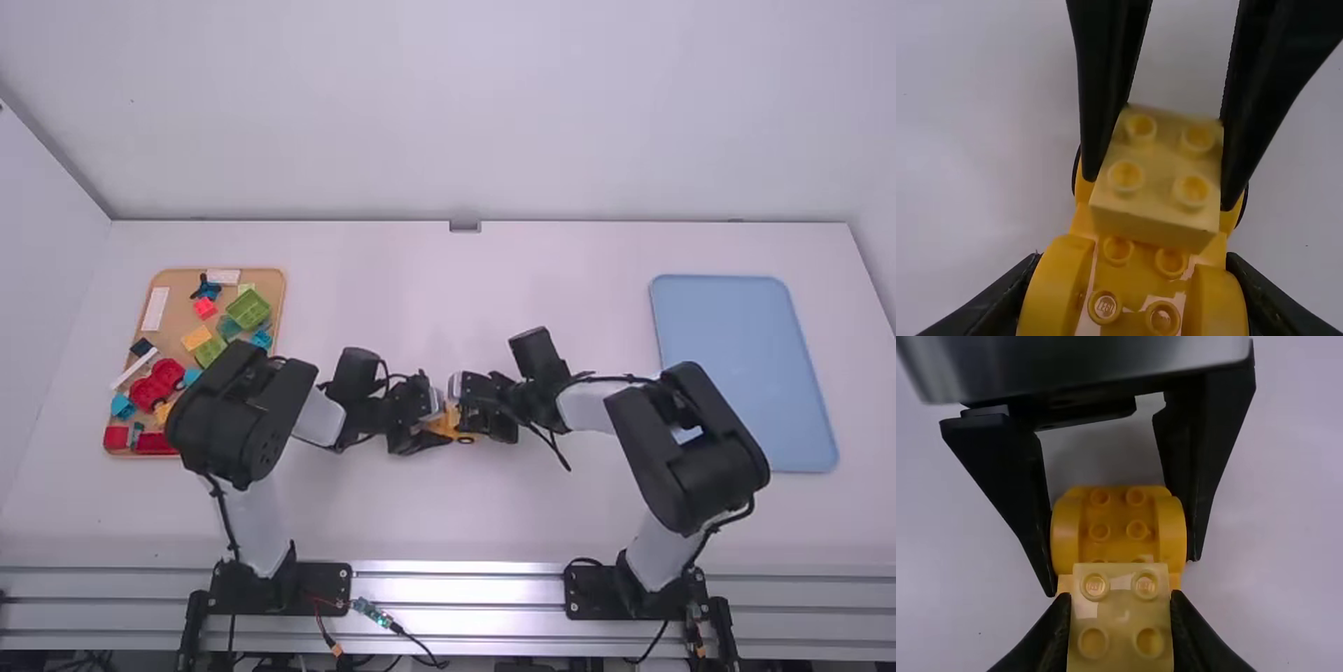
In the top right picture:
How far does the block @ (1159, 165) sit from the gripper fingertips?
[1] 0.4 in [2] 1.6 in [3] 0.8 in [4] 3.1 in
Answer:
2
